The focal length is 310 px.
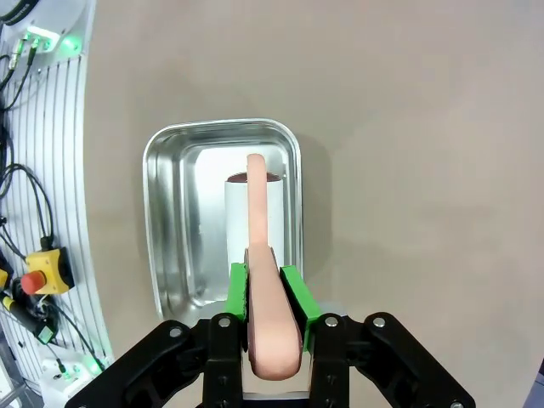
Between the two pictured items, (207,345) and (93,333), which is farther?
(93,333)

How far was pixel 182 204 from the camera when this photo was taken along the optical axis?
0.290 m

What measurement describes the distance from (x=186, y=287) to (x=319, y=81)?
0.237m

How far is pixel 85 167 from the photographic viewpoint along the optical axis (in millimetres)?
303

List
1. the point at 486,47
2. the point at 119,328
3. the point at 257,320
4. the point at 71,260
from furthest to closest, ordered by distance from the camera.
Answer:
the point at 71,260 → the point at 119,328 → the point at 486,47 → the point at 257,320

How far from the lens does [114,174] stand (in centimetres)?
29.9

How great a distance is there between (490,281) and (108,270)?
42.7 centimetres

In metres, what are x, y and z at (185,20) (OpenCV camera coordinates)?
(-0.091, -0.198, 0.272)

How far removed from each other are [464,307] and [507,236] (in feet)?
0.291

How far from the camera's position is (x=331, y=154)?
274 mm

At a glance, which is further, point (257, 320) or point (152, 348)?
point (257, 320)

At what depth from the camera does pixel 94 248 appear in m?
0.313

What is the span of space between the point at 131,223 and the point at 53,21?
0.439 m

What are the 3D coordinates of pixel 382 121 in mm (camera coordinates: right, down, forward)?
(101, -81, 265)

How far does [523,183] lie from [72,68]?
2.310ft

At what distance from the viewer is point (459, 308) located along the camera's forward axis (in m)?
0.276

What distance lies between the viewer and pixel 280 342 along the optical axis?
10.1 centimetres

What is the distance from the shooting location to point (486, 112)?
0.249 metres

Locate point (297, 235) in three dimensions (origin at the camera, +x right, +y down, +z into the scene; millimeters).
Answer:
(19, 20, 235)

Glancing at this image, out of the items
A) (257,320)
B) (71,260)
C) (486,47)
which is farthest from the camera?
(71,260)

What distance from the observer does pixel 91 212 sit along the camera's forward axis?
30.8cm

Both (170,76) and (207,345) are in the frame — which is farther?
(170,76)

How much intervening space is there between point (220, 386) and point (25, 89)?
2.298 feet
